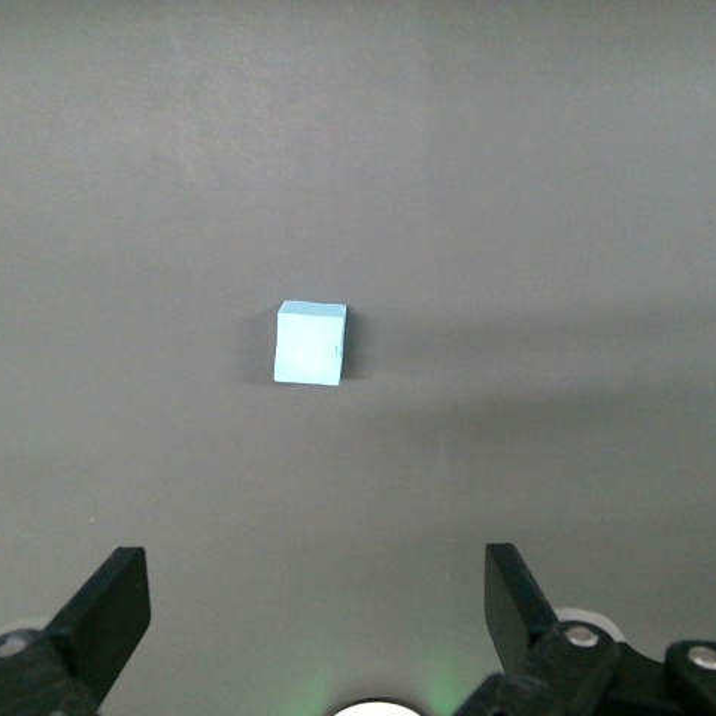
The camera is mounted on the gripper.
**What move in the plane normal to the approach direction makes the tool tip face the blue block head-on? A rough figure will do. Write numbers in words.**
Thirty millimetres to the left, then thirty-nine millimetres up.

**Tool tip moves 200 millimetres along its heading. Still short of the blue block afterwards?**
Yes.

